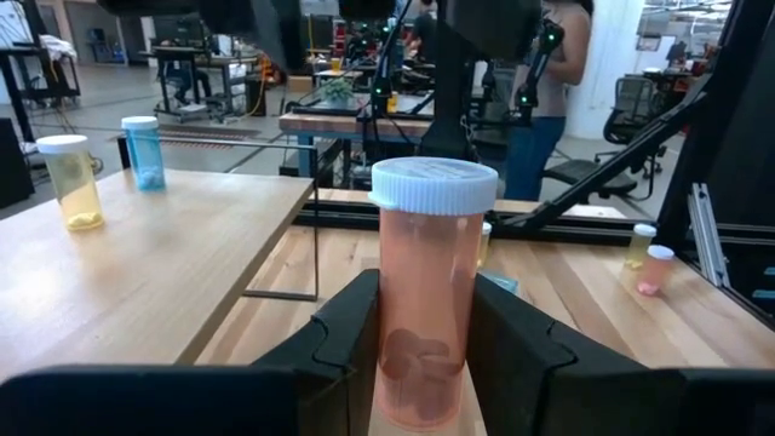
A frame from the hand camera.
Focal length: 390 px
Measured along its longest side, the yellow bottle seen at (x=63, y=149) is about 6.3 centimetres.
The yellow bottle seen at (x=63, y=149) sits 25.2 centimetres from the camera.
